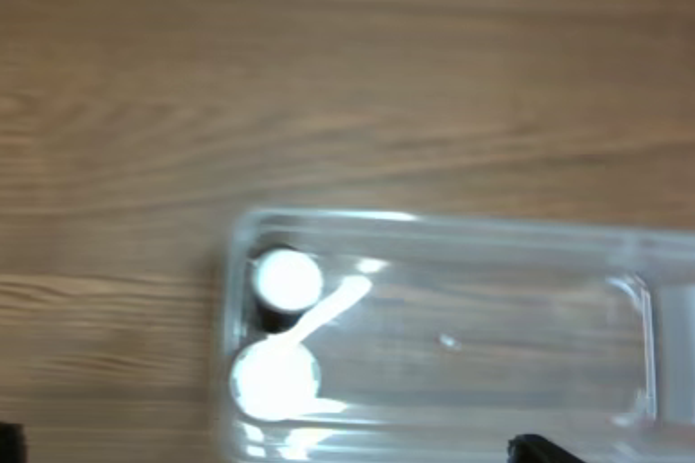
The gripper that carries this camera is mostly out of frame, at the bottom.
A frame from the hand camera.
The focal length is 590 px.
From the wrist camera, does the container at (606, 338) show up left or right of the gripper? right
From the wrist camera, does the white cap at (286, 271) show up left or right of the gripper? right
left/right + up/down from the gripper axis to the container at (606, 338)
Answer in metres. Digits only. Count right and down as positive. [0.244, 0.166]
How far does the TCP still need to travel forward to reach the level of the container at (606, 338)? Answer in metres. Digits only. 0.273
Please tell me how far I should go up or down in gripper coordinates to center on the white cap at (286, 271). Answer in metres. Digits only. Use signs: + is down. 0.061
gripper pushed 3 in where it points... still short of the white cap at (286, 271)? Yes
